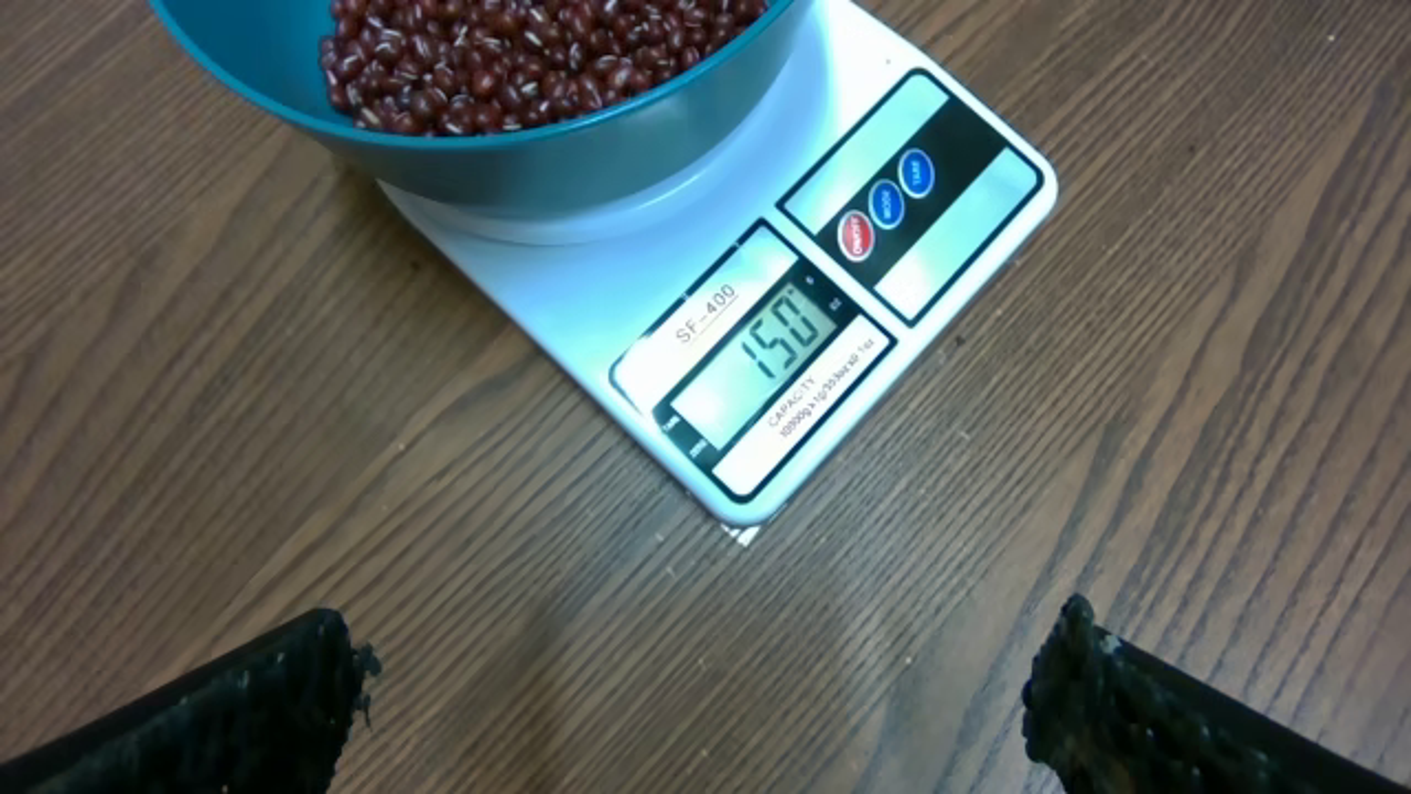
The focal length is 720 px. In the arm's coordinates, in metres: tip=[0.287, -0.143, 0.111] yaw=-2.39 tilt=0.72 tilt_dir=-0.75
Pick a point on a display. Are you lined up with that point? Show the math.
Display: at (759, 351)
Going straight down, the gripper lands at: (729, 621)
Error right in the image ≈ 0.009 m
Error up in the image ≈ 0.077 m
Image right, in the arm's axes = (cos(yaw), sin(yaw)) = (cos(-2.39), sin(-2.39)) = (-0.731, -0.683)
Image up, in the arm's axes = (-sin(yaw), cos(yaw)) = (0.683, -0.731)
Move = error right × image right + error up × image up = 0.009 × (-0.731, -0.683) + 0.077 × (0.683, -0.731) = (0.046, -0.062) m
Goal = tip + move = (0.287, -0.143) + (0.046, -0.062) = (0.333, -0.205) m
Distance to move = √(0.046² + (-0.062)²) = 0.077 m
Lined up (within 0.02 m)? 0.077 ≥ 0.02, so no
